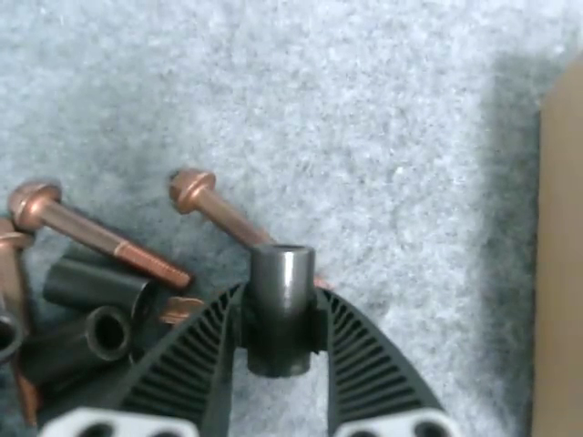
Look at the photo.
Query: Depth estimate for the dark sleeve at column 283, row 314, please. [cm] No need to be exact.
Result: I'd say 11 centimeters.
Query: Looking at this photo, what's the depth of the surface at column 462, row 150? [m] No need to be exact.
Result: Close to 0.18 meters.
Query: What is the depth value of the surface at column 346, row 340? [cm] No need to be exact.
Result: About 10 centimeters.
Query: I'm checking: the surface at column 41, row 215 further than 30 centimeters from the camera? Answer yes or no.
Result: no
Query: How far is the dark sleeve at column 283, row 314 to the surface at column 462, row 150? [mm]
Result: Best guess: 112 millimeters.
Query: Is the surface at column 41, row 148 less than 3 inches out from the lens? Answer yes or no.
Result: no
